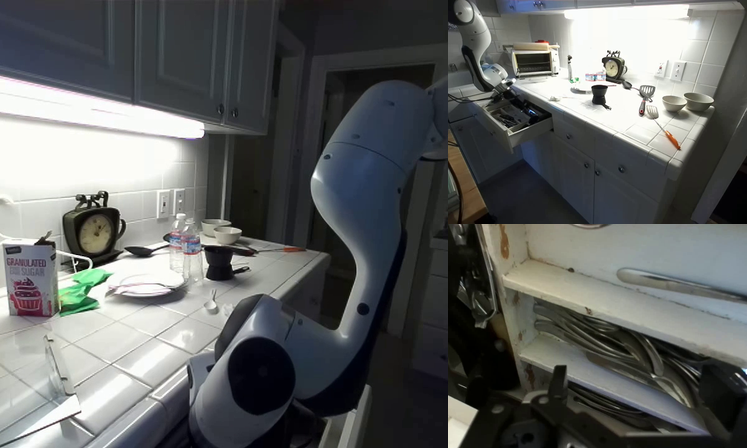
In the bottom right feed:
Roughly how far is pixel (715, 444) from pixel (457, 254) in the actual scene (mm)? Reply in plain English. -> The distance is about 193mm.
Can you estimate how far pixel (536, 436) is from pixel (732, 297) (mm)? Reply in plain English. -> Around 144mm.
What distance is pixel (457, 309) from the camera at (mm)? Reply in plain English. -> 226mm or so.
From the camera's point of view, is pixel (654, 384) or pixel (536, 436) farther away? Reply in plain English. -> I'd go with pixel (654, 384).
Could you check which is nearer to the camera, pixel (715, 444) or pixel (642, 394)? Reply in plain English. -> Pixel (715, 444) sits closer.
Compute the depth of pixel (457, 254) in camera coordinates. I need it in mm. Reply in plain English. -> Roughly 184mm.
